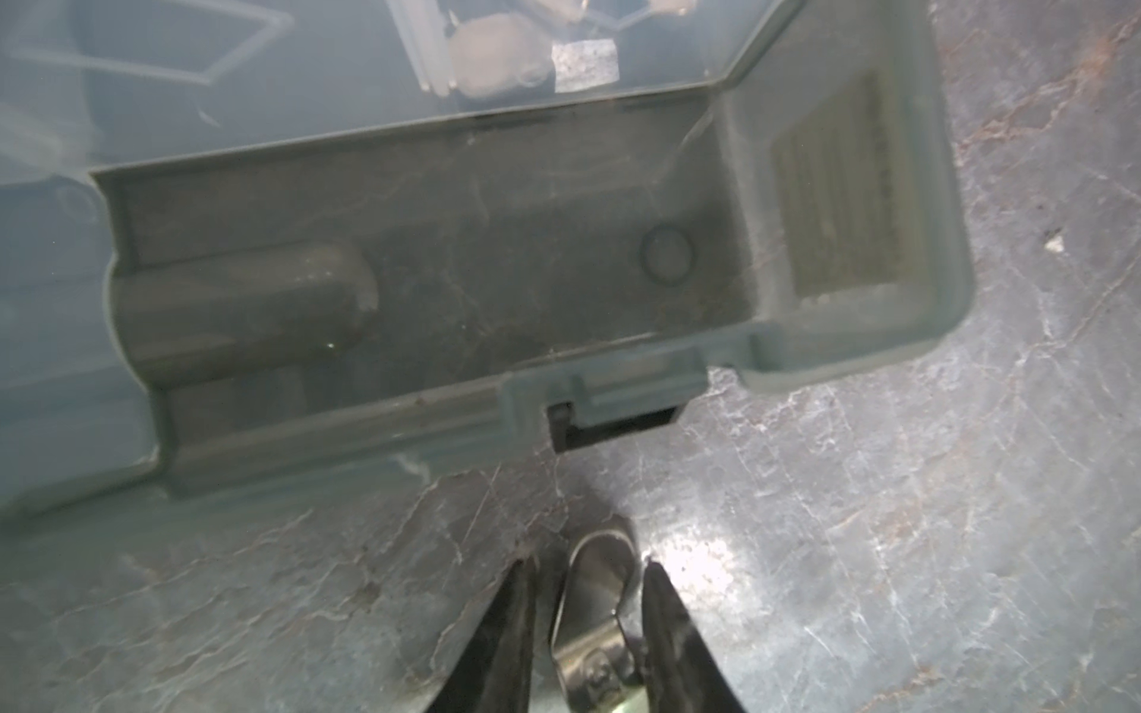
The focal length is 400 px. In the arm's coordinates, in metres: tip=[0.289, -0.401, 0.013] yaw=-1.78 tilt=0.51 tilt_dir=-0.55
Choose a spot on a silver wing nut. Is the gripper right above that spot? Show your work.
Silver wing nut: pixel (595, 593)
Where the gripper would land: (580, 577)
Error right in the picture ≈ 0.002 m
Error up in the picture ≈ -0.001 m
Picture right, in the arm's axes = (cos(yaw), sin(yaw)) = (cos(-1.78), sin(-1.78)) = (-0.208, -0.978)
Picture up, in the arm's axes = (-sin(yaw), cos(yaw)) = (0.978, -0.208)
Move = error right * picture right + error up * picture up = 0.002 * (-0.208, -0.978) + (-0.001) * (0.978, -0.208) = (-0.001, -0.002) m
Goal = tip + move = (0.289, -0.401) + (-0.001, -0.002) = (0.288, -0.403) m
Length of the move = sqrt((-0.001)^2 + (-0.002)^2) = 0.002 m
Lined up (within 0.02 m)? 0.002 < 0.02, so yes
